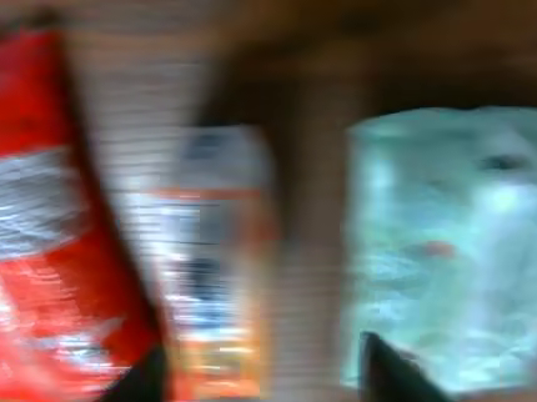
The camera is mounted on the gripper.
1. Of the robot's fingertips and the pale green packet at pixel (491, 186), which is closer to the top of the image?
the pale green packet at pixel (491, 186)
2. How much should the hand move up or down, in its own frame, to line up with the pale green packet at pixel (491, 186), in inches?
1.2 up
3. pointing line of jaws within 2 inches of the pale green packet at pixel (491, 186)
nope
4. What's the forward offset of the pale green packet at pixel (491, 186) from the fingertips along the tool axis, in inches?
1.7
